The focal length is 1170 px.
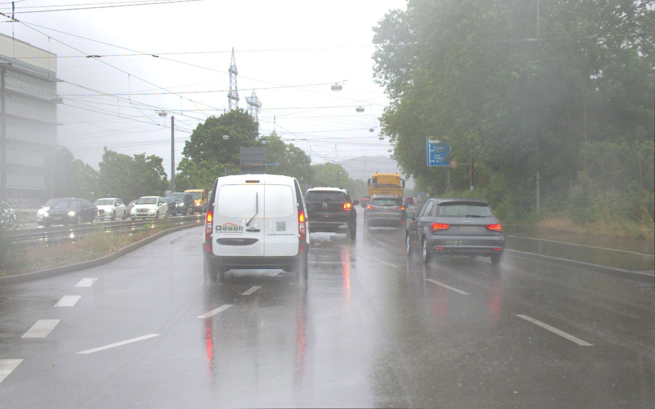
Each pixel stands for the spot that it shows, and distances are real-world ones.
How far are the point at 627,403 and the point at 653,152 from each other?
31.2 metres

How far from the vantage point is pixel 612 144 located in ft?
125

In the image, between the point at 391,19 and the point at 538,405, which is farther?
the point at 391,19

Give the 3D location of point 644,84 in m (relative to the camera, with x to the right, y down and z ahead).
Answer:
(11.78, -4.27, 43.09)

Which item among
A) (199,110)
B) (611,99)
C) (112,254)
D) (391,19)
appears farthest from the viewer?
(391,19)

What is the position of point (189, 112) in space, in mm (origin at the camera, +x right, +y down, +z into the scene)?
(-2138, -1383, 18441)

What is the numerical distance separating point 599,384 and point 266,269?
9624mm

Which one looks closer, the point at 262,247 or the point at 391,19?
the point at 262,247

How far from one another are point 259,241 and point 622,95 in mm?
27283

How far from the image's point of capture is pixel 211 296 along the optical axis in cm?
1851

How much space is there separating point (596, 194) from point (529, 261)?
16379 mm

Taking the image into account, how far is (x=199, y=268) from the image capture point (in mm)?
18388

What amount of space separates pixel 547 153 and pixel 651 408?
37.6 metres

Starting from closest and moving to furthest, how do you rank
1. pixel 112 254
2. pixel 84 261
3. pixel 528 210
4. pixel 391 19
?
pixel 84 261 < pixel 112 254 < pixel 528 210 < pixel 391 19

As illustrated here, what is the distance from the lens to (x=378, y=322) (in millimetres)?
13503

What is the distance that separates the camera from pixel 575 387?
30.3 ft

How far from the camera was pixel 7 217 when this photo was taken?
19.6m

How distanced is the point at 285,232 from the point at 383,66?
2397 inches

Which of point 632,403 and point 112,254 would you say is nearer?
point 632,403

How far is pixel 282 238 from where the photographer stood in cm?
1853

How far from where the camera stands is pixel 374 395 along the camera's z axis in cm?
884

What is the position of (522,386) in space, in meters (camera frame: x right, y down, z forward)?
(1.60, 1.50, 9.49)

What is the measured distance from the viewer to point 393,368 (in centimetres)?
1017
